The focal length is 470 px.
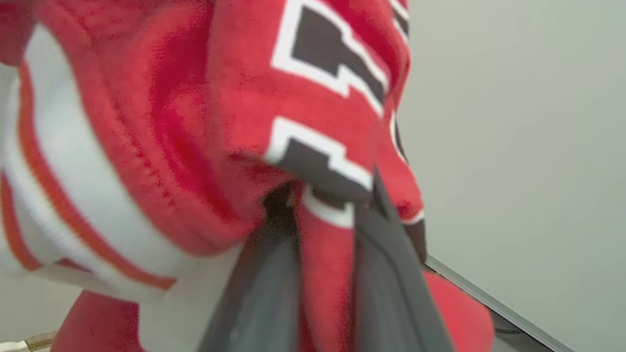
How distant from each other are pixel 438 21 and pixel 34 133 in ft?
1.849

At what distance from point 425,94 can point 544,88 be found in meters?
0.151

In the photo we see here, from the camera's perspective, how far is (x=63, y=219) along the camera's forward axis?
0.249ft

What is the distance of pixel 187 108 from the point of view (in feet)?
0.255

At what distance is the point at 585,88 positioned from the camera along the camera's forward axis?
1.648ft

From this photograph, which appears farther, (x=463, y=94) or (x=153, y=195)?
(x=463, y=94)

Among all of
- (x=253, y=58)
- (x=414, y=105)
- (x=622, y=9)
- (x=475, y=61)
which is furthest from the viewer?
(x=414, y=105)

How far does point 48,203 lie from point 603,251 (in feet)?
2.106

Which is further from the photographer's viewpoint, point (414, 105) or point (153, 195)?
point (414, 105)

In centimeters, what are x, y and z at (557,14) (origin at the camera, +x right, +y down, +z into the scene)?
(27.0, -17.7, 48.7)

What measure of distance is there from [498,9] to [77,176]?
0.548 metres

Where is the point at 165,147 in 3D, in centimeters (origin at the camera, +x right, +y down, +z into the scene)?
(-2.4, -0.5, 7.6)

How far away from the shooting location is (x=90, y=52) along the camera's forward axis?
77 mm

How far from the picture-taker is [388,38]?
9.0 cm

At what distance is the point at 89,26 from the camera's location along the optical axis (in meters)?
0.077

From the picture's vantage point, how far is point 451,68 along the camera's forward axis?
583 millimetres

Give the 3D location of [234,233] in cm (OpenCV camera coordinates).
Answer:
(-1.3, 0.9, 8.0)

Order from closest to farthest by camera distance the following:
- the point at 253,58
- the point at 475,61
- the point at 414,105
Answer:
1. the point at 253,58
2. the point at 475,61
3. the point at 414,105

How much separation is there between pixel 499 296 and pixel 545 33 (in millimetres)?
382

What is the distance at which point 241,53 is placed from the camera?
0.238 feet

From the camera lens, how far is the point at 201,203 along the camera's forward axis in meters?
0.076

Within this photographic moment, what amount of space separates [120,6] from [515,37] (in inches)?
21.14

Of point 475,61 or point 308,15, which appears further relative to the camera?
point 475,61
